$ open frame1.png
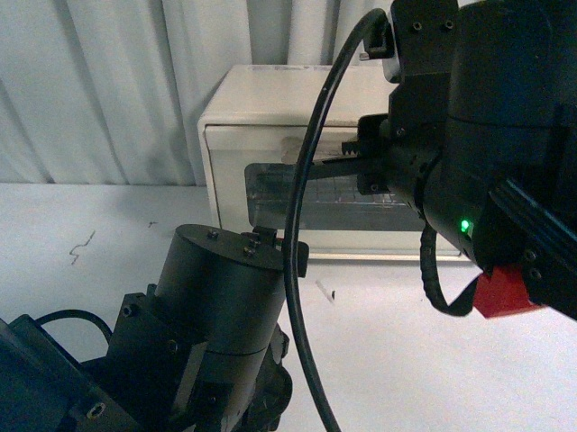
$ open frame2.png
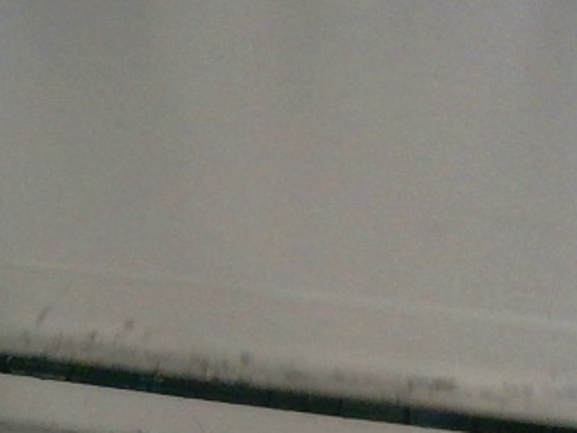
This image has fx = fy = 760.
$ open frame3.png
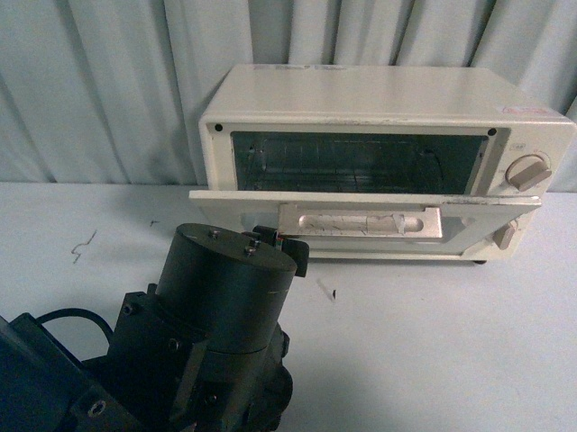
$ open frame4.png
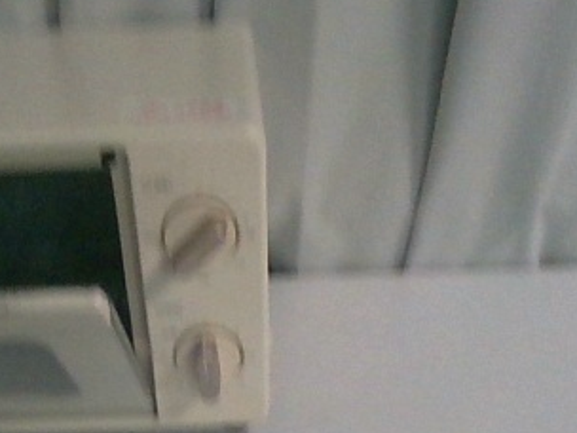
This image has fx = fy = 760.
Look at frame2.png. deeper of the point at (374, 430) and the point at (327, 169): the point at (327, 169)
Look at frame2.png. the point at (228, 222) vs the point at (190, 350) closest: the point at (190, 350)
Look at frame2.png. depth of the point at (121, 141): 5 inches
